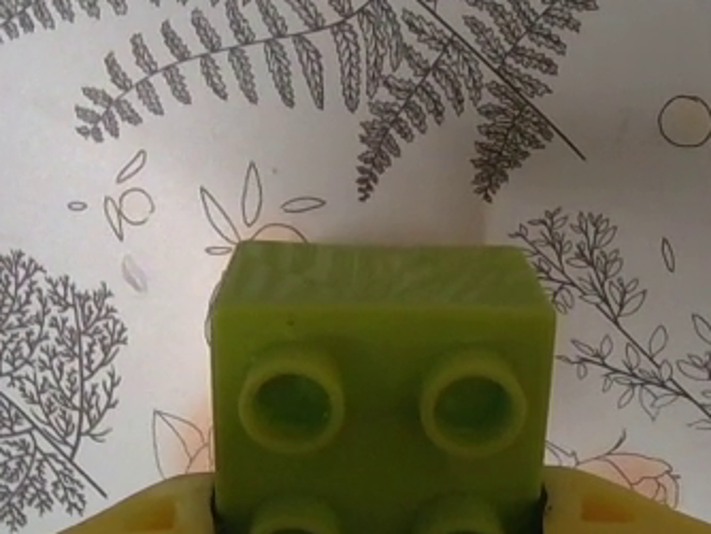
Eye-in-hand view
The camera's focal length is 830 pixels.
Work out which of point column 509, row 213 and point column 414, row 388 is closer to the camera. -> point column 414, row 388
Work out which of point column 426, row 5 and point column 569, row 528 is closer to the camera. -> point column 569, row 528
Work out which of point column 333, row 530 and point column 599, row 373 is closer to the camera. -> point column 333, row 530
Range to point column 326, row 396? Give it in inches. -> about 3.1 in
I want to know how far point column 326, row 396 is from point column 569, row 528. Give it in inches. -> about 1.0 in
